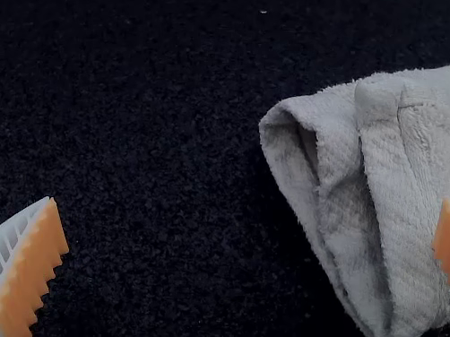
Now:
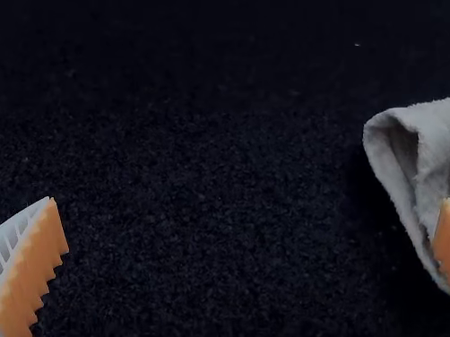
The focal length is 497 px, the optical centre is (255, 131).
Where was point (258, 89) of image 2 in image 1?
[131, 89]
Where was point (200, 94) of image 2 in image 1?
[61, 106]
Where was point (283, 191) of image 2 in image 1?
[157, 223]
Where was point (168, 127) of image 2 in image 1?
[24, 154]
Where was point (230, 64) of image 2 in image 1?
[100, 62]
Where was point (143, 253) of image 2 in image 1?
hidden
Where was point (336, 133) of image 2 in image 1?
[229, 136]
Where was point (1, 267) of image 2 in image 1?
on the gripper
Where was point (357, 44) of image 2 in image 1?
[263, 12]
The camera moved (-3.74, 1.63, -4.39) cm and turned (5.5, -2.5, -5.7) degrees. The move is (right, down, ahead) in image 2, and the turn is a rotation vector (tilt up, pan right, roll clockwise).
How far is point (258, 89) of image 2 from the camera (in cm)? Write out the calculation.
Same point in image 1: (131, 89)
Lens distortion: too large to triangulate
Depth by eye ~ 21.8 cm
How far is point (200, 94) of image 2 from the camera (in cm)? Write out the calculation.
Same point in image 1: (61, 106)
Lens distortion: too large to triangulate
Depth by eye ~ 20.9 cm
